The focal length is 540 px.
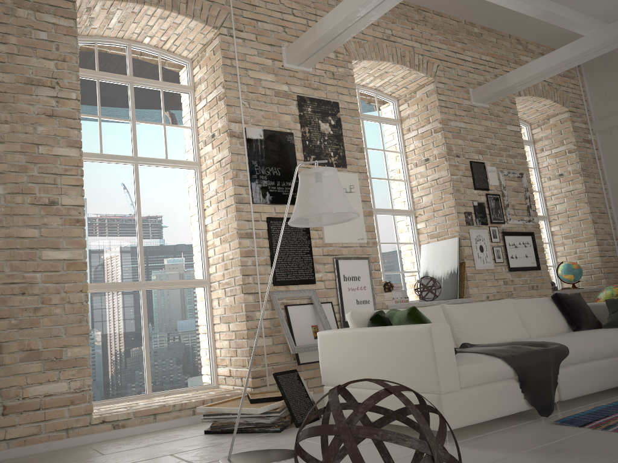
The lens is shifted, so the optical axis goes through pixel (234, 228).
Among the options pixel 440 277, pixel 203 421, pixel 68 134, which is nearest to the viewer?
pixel 203 421

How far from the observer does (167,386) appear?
517 centimetres

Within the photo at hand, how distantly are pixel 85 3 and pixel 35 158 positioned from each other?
1.60 metres

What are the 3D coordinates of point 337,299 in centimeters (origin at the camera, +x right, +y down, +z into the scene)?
(106, 73, 553)

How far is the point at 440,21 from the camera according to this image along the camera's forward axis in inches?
292

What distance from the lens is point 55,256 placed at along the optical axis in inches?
166

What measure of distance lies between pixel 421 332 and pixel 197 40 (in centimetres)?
389

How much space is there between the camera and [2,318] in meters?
3.93

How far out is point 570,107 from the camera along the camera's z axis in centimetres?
871

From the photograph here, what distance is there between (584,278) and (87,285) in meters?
7.85

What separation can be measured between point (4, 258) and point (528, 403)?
3.74 metres

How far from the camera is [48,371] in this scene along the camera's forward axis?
4028mm

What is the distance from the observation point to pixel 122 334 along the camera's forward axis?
5.05 m

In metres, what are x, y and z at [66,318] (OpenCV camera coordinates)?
(-1.30, 0.69, 4.16)

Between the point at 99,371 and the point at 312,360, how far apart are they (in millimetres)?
1967

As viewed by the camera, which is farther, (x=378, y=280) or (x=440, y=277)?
(x=440, y=277)

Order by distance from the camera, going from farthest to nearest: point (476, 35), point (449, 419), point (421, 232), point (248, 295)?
point (476, 35) → point (421, 232) → point (248, 295) → point (449, 419)

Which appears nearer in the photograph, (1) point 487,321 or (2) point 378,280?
(1) point 487,321

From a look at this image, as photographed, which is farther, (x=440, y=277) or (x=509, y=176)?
(x=509, y=176)

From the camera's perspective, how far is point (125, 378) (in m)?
4.99

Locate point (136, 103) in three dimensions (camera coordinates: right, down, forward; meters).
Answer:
(-1.02, -1.30, 5.61)

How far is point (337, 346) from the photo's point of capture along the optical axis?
3822mm

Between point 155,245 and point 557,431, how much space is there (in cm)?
365
